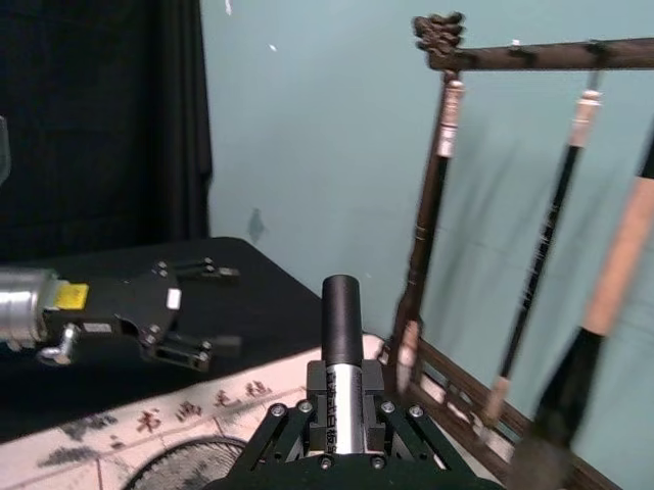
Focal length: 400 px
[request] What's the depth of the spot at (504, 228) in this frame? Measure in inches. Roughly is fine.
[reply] The camera sees the spot at (504, 228) at a depth of 15 inches.
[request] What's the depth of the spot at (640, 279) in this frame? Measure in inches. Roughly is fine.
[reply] The camera sees the spot at (640, 279) at a depth of 12 inches.
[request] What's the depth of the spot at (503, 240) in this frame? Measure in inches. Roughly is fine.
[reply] The camera sees the spot at (503, 240) at a depth of 15 inches.
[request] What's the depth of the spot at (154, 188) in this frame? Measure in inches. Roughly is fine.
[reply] The camera sees the spot at (154, 188) at a depth of 37 inches.
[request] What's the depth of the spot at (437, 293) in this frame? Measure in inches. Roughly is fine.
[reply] The camera sees the spot at (437, 293) at a depth of 18 inches.
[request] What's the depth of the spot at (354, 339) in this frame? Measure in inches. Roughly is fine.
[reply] The camera sees the spot at (354, 339) at a depth of 6 inches.
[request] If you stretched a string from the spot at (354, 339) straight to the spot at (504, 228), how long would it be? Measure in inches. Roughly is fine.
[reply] Going straight from the spot at (354, 339) to the spot at (504, 228) covers 11 inches.
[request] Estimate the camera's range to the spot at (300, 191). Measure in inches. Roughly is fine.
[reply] Measured from the camera, the spot at (300, 191) is 26 inches away.
